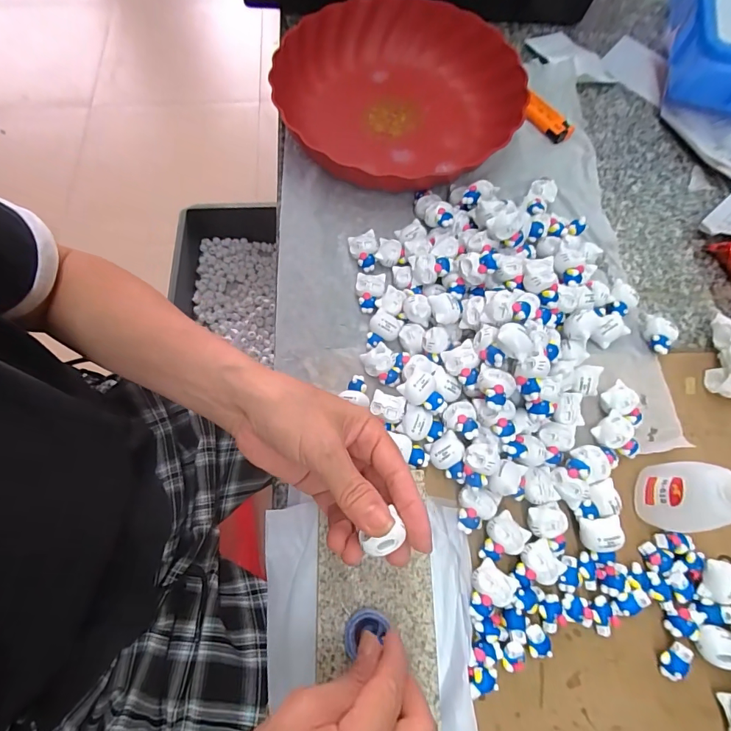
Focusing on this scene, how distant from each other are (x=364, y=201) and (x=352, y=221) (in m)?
0.028

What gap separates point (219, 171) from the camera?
5.087 ft

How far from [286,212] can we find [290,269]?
0.065 meters

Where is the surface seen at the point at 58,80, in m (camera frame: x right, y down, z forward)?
(-1.131, -1.049, 1.391)

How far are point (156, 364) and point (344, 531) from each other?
0.535ft

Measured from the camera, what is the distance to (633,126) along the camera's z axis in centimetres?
47.1

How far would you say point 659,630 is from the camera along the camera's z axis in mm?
294

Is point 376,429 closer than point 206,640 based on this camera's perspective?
Yes

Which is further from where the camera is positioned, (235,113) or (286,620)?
(235,113)

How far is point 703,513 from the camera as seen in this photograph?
11.06 inches

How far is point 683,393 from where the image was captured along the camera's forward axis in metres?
0.358

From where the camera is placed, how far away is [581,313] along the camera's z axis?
0.328m

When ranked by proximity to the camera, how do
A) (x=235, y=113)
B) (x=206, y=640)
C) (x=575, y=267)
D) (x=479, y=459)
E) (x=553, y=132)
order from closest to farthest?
(x=479, y=459) → (x=575, y=267) → (x=206, y=640) → (x=553, y=132) → (x=235, y=113)

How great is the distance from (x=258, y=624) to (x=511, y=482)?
0.957 feet

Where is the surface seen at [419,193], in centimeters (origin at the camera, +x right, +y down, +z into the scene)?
(5.0, -16.6, 39.8)

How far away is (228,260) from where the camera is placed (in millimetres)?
1139

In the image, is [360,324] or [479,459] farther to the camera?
[360,324]

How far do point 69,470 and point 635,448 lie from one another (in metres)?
0.400

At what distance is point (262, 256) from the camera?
115.8cm

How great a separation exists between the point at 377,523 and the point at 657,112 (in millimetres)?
542

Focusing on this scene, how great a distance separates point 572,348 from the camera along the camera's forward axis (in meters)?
0.330

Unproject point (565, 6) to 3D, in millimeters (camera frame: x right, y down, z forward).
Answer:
(232, -424, 502)

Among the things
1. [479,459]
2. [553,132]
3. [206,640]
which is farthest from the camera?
[553,132]
